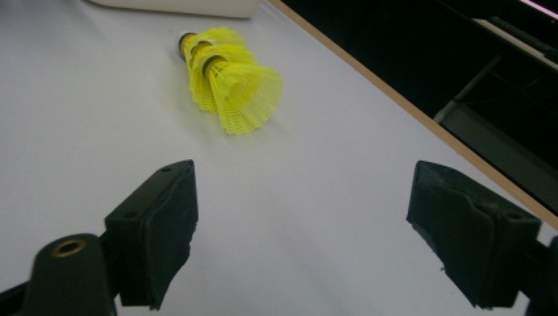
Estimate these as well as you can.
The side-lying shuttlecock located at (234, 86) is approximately 2.5 inches in width.
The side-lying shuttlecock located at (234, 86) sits 9.7 inches from the camera.
